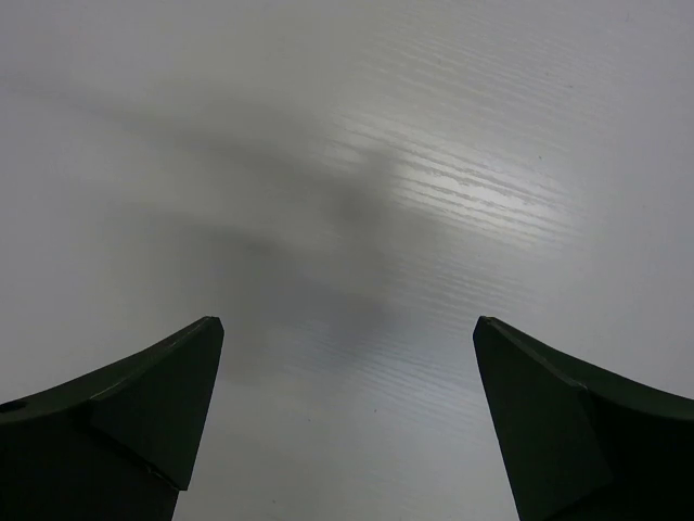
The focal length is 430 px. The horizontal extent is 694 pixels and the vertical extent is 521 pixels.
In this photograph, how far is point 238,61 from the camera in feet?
0.673

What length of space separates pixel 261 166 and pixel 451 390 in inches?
6.14

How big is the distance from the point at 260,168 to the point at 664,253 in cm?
21.0

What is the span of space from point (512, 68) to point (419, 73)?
4.4 cm

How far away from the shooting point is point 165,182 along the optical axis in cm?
21.8

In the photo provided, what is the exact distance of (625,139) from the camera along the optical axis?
0.206 metres

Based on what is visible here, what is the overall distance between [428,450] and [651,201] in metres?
0.176

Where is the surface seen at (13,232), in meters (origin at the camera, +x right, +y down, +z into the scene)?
(-0.183, -0.018, 0.226)

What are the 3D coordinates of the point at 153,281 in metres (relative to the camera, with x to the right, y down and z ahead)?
(-0.108, 0.009, 0.228)

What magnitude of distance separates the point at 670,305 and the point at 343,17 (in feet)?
0.723

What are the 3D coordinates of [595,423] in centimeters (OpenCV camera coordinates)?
(4.4, 2.9, 7.7)

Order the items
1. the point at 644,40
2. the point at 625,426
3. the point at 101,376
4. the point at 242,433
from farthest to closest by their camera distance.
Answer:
the point at 242,433 → the point at 644,40 → the point at 101,376 → the point at 625,426

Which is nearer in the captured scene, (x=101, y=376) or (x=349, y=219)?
(x=101, y=376)

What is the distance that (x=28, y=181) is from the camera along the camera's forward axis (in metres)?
0.220

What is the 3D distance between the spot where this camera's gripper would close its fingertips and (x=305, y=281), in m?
0.081

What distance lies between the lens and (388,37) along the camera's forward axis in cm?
20.1

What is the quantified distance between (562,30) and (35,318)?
31.0 cm

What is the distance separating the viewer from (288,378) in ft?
0.774

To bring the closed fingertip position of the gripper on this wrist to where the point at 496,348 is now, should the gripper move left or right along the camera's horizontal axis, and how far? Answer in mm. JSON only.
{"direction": "right", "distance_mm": 46}

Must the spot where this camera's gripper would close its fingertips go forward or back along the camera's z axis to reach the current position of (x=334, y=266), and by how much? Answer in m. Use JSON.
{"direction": "forward", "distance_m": 0.074}

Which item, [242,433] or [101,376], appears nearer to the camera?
[101,376]

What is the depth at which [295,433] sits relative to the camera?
9.54 inches

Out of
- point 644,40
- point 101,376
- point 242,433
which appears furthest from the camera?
point 242,433

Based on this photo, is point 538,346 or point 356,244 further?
point 356,244

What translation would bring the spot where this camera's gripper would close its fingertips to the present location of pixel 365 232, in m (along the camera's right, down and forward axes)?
(0.008, -0.038, 0.070)

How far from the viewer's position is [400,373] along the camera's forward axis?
233mm

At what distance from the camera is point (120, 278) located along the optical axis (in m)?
0.228
